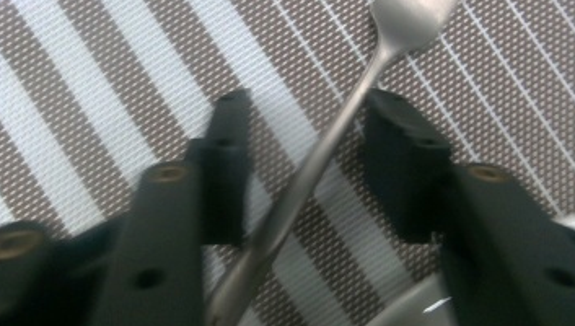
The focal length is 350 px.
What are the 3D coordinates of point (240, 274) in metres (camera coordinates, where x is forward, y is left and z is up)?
(0.092, 0.012, -0.029)

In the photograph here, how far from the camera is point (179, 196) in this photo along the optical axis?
0.205ft

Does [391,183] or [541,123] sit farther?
[541,123]

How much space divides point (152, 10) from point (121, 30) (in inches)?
0.43

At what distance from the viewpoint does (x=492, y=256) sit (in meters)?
0.053

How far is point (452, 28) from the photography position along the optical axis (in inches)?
4.29

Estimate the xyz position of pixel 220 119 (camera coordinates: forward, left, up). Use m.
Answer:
(0.080, 0.015, 0.010)

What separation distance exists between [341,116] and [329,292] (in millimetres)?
52

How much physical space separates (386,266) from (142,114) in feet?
0.280

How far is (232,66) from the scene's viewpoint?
106 mm

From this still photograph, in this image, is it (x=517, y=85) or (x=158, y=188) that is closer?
(x=158, y=188)

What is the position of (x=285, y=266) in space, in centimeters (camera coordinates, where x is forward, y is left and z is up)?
(10.4, 0.0, -3.0)

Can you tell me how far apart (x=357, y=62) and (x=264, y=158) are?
0.041m

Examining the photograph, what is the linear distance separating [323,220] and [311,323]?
0.030m

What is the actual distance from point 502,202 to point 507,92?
0.063 meters

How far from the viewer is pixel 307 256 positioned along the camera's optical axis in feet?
0.344

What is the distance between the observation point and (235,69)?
106 millimetres

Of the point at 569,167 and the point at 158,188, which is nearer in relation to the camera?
the point at 158,188

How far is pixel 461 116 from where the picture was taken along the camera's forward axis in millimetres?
108

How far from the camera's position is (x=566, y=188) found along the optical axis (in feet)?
0.357

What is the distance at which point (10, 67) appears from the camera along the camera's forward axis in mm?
103
